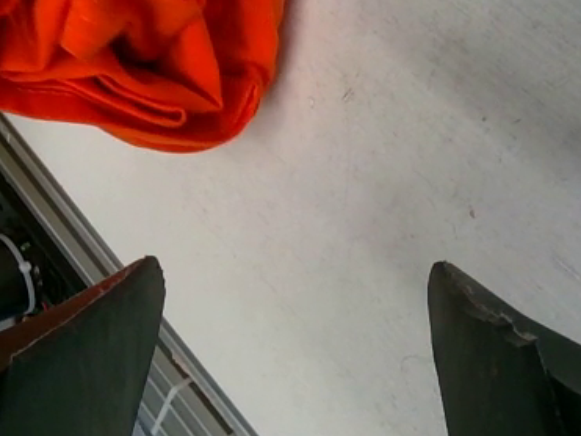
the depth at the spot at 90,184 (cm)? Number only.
40.2
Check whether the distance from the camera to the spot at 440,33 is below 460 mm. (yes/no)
yes
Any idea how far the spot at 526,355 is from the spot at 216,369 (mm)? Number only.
292
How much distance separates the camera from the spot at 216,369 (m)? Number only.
0.361
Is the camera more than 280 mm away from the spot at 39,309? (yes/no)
yes
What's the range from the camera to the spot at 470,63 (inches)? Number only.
7.9
